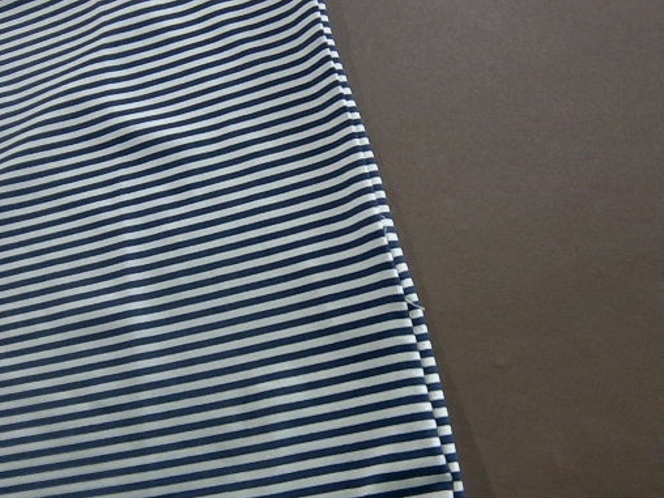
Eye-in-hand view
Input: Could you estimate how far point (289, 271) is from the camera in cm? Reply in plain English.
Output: The distance between the lens and point (289, 271) is 24.8 centimeters.
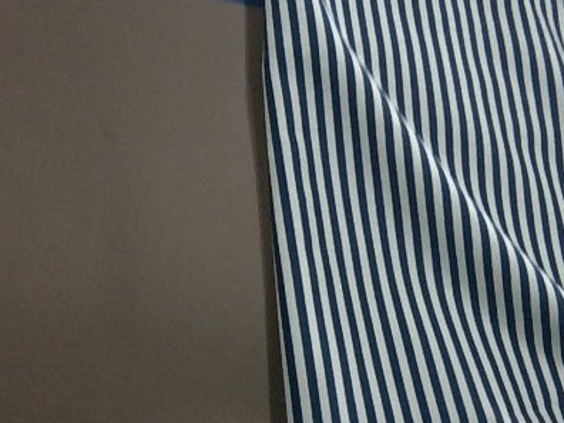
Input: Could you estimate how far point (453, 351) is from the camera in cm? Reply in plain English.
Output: The distance between the lens and point (453, 351) is 24.9 centimeters.
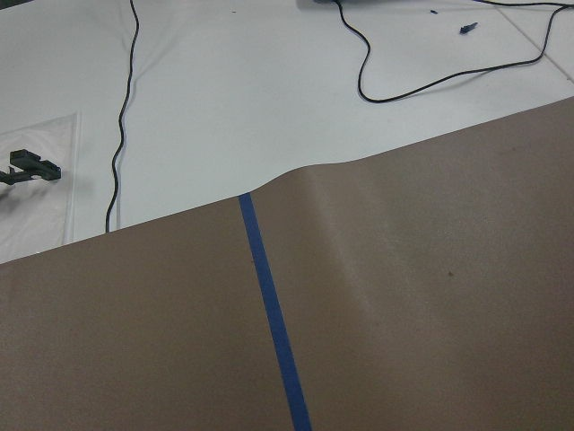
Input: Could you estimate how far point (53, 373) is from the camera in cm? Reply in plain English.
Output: The distance between the lens and point (53, 373) is 28.1 centimeters.
